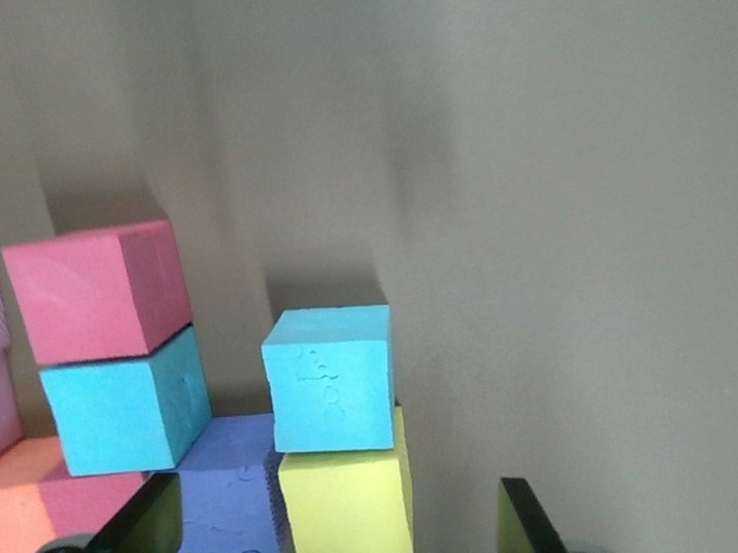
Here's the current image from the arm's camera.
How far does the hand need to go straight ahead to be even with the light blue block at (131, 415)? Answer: 4.2 in
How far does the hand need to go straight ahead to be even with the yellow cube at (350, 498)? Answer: 4.2 in
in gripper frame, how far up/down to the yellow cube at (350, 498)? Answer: down 1.9 in
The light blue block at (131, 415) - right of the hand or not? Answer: no
